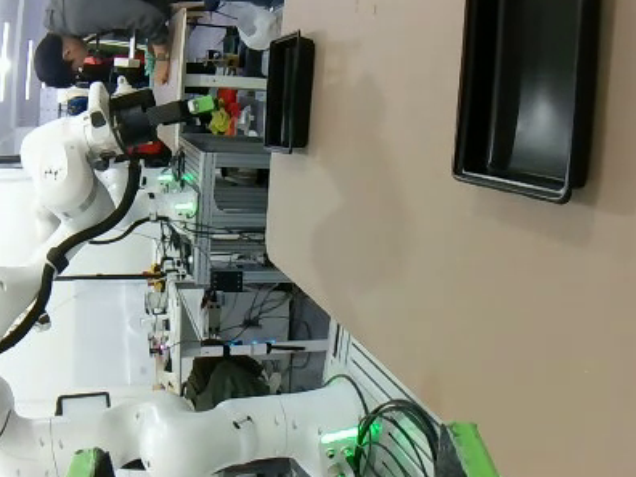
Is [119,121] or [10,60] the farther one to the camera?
[10,60]

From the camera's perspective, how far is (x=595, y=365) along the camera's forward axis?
1.180ft

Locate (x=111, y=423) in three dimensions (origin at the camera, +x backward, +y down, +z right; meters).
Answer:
(-0.847, 0.288, -0.327)

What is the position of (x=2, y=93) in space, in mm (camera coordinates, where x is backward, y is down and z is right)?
(-5921, -1748, -3613)

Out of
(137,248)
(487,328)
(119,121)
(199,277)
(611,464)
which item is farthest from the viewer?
(137,248)

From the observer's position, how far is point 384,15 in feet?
2.13

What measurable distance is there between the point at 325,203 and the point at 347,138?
11.1cm

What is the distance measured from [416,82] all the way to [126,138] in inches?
20.42

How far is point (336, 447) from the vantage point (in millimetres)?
958

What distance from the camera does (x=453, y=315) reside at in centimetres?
52.6

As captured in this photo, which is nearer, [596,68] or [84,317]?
[596,68]

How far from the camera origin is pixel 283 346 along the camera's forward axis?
113.26 inches

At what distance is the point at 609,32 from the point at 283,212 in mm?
695

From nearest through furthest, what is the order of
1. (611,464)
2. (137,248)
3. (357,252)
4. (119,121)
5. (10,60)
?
(611,464), (357,252), (119,121), (137,248), (10,60)

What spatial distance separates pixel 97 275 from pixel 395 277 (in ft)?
8.06

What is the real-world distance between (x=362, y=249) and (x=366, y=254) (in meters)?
0.01

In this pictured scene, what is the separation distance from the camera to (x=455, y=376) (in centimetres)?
51.9

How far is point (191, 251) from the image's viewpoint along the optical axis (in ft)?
8.84

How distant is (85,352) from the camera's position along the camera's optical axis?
109.26 inches

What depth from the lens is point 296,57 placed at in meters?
0.84

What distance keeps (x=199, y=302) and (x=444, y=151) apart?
2.90m

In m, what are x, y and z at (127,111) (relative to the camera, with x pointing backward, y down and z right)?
(-0.897, -0.210, -0.306)

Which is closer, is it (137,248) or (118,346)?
(118,346)
